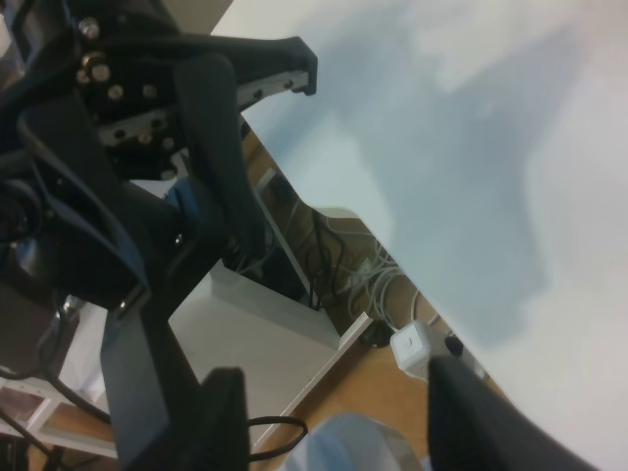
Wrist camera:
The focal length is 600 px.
(1) Determine whether the spot at pixel 554,75 is located at a distance greater than 71 cm from the camera.
1: No 2: Yes
Solution: 1
(2) Determine whether the spot at pixel 445,162 is located at a distance greater than 70 cm from the camera.
1: No 2: Yes
Solution: 1
(3) Determine whether the spot at pixel 612,242 is located at a distance greater than 40 cm from the camera.
1: No 2: Yes
Solution: 1
(4) Determine whether the spot at pixel 557,149 is located at a distance greater than 20 cm from the camera.
1: No 2: Yes
Solution: 2
(5) Determine whether the spot at pixel 567,99 is located at a distance greater than 10 cm from the camera.
1: No 2: Yes
Solution: 2
(6) Determine whether the spot at pixel 522,380 is located at a distance greater than 10 cm from the camera.
1: No 2: Yes
Solution: 2
